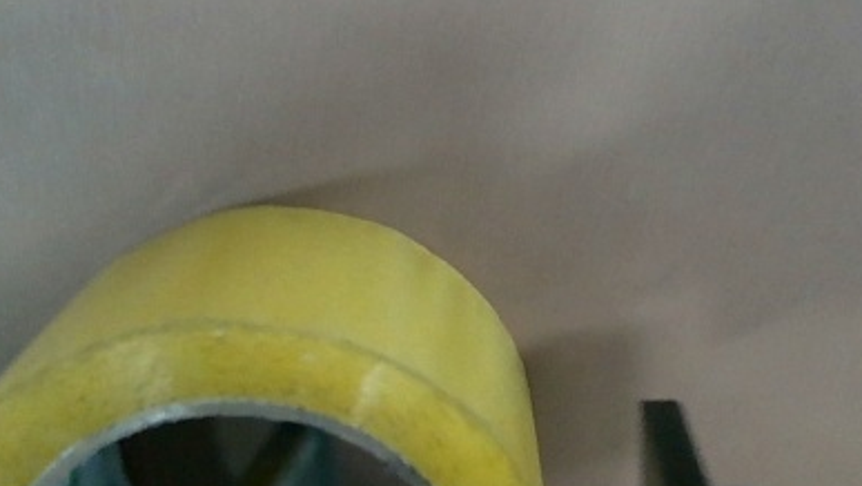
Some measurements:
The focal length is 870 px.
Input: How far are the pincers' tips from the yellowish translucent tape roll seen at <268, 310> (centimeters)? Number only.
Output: 5
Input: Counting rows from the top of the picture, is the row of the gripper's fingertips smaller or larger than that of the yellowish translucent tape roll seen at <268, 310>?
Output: larger
